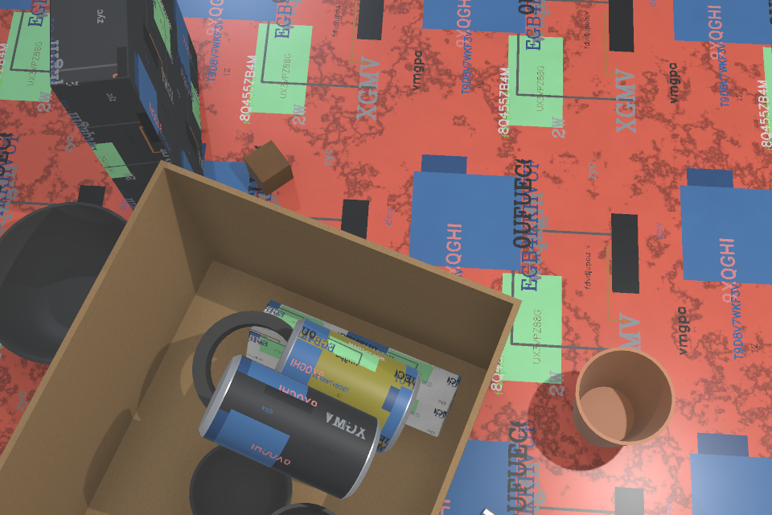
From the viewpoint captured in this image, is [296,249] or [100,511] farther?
[100,511]

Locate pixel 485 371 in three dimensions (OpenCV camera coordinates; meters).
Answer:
(0.094, 0.107, 0.945)

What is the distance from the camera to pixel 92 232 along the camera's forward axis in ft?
3.20

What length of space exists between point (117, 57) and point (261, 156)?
284 mm

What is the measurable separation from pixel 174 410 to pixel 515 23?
536 millimetres

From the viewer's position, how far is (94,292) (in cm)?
74.8

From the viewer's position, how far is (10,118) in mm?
1045

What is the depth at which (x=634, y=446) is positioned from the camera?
92.2cm

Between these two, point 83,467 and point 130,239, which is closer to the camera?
point 130,239

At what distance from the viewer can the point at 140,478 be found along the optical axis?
3.004ft

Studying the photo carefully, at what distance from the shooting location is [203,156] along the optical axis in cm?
102.7

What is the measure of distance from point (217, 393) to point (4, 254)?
0.35m

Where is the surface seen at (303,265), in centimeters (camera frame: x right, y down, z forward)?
(-7.2, 0.7, 87.3)

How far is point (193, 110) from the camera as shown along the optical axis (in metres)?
1.00

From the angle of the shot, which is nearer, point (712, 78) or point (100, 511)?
point (100, 511)

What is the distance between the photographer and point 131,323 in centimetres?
84.0

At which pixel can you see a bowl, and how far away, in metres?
(236,486), 0.908 metres

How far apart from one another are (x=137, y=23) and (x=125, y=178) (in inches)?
6.02
